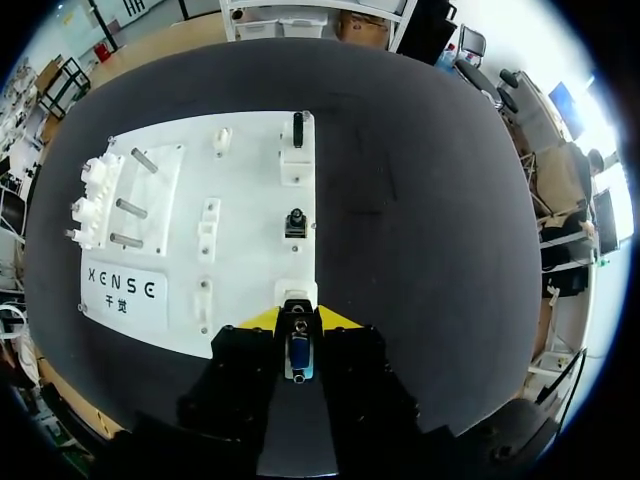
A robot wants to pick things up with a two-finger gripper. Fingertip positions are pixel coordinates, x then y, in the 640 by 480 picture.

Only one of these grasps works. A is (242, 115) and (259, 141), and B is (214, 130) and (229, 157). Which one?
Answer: B

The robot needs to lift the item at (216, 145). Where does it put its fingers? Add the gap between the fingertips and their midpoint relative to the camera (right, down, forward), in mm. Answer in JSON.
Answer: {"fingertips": [[207, 144], [238, 139]], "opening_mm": 35, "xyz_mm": [-87, -94, 189]}

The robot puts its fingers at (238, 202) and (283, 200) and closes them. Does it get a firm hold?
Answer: No

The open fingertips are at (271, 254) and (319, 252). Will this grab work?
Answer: No

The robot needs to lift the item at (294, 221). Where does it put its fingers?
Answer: [[272, 227], [319, 227]]

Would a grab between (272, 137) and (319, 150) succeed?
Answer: Yes

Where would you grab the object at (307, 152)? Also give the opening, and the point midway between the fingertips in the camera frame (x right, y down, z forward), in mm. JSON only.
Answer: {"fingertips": [[270, 142], [323, 147]], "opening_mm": 46, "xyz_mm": [-10, -77, 171]}

